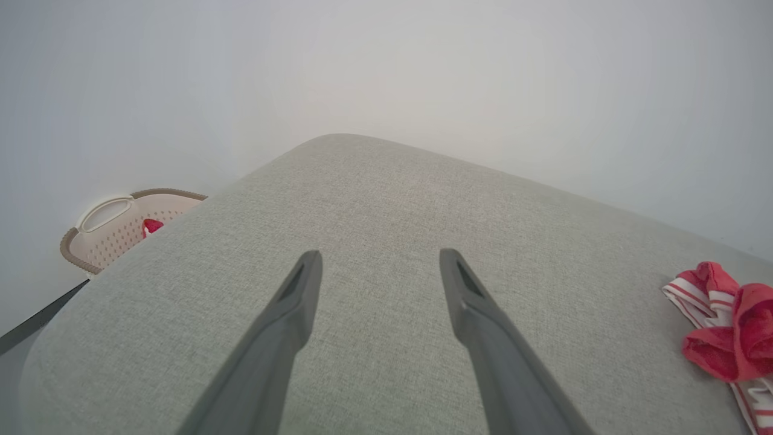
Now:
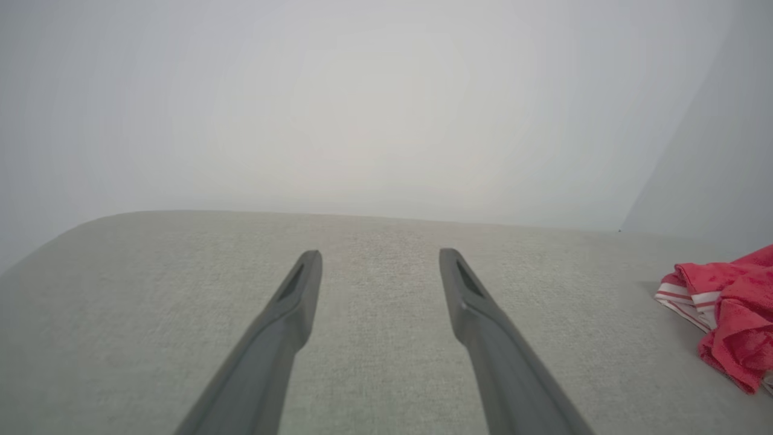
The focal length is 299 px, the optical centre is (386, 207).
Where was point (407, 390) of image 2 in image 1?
[569, 270]
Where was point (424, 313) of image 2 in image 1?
[582, 237]
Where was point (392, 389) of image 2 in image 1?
[558, 266]
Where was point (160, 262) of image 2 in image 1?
[388, 160]
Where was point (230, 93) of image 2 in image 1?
[437, 52]
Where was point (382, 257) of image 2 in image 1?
[546, 197]
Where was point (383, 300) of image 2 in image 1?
[549, 221]
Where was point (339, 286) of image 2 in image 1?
[514, 204]
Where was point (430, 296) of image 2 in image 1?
[587, 230]
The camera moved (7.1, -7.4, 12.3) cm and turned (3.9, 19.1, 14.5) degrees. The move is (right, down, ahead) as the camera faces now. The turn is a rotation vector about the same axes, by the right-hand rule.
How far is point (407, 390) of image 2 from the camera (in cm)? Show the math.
In image 1: (569, 270)
Lens distortion: small
With the camera's turn undone = (569, 270) rotated by (-3.9, -19.1, -14.5) degrees = (464, 251)
Shift in y = 251 - 390 = -139 px
Pixels from centre = 251 - 207 = 44 px
Depth = (focal length * move down - pixels from centre * move ahead) / shift = (299 * (-7.4) - 44 * 12.3) / (-139) = (-2212.6 - 541.2) / (-139) = -2753.8 / (-139) = 19.8 cm
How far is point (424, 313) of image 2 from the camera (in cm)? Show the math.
In image 1: (582, 237)
Lens distortion: small
With the camera's turn undone = (582, 237) rotated by (-3.9, -19.1, -14.5) degrees = (466, 220)
Shift in y = 220 - 313 = -93 px
Pixels from centre = 220 - 207 = 13 px
Depth = (focal length * move down - pixels from centre * move ahead) / shift = (299 * (-7.4) - 13 * 12.3) / (-93) = (-2212.6 - 159.9) / (-93) = -2372.5 / (-93) = 25.5 cm
